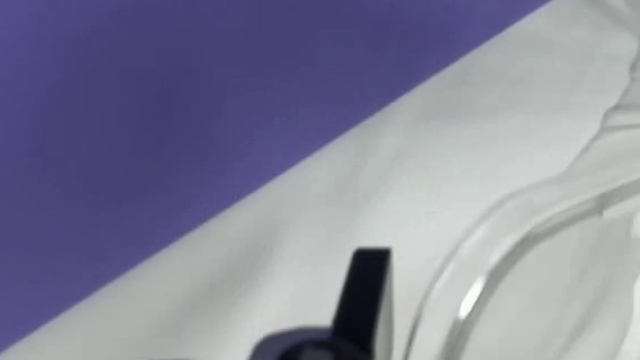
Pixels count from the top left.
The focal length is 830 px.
From the lens, the lid at (529, 308) is about 30.1 cm away.
The camera is separated from point (101, 295) by 18.4 cm.
The image puts point (517, 305) at a depth of 29.4 cm.
The camera is separated from point (1, 152) by 15.2 cm.
Of point (239, 115) and point (471, 45), the lower depth value goes to point (239, 115).
The range from the camera to point (184, 81) is 16.3 cm.
Point (116, 149) has a depth from the camera of 16.4 cm.
